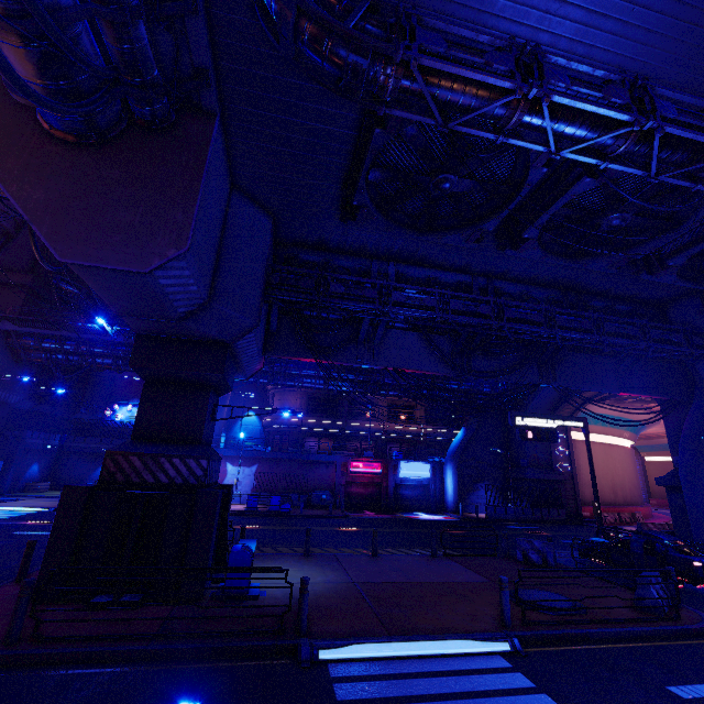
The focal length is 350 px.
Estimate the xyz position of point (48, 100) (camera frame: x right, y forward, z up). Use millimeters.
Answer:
(-5176, 6012, 4293)

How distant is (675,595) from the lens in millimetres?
10758

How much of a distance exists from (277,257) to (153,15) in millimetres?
8731

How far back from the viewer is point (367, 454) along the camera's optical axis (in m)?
36.3

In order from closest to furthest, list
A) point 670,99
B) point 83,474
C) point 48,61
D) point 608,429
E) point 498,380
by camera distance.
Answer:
1. point 48,61
2. point 670,99
3. point 498,380
4. point 83,474
5. point 608,429

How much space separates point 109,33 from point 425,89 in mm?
6353

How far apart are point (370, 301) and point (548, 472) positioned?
29.7 m

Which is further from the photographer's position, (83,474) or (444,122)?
(83,474)

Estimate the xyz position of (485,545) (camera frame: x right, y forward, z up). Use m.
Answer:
(7.53, 19.83, -10.87)

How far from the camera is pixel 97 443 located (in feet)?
120

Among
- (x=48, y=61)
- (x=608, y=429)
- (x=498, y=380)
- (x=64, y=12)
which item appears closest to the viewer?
(x=64, y=12)

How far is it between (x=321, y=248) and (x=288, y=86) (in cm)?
693

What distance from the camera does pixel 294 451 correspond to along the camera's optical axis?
34.7 meters

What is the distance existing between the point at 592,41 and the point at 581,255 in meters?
7.67

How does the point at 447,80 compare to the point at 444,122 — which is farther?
the point at 444,122

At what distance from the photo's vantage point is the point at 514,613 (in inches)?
376

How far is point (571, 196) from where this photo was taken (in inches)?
410

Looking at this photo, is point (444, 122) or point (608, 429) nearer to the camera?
point (444, 122)

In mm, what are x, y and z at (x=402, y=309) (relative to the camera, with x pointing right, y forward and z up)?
(1978, 13914, 1674)

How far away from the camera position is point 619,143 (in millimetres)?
7203

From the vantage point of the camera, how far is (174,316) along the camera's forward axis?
33.3 feet

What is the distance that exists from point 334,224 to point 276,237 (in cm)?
270

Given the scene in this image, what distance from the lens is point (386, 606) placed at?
9.55 m
